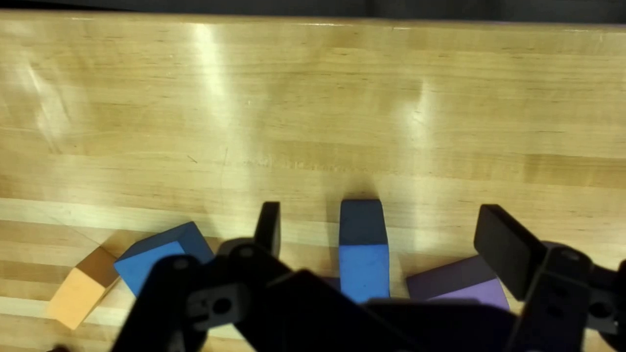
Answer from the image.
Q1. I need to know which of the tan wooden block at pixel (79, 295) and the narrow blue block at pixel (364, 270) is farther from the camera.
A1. The tan wooden block.

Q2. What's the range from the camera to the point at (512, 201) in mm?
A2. 318 mm.

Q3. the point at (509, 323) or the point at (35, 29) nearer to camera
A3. The point at (509, 323).

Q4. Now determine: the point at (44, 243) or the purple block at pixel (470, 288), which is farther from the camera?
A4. The point at (44, 243).

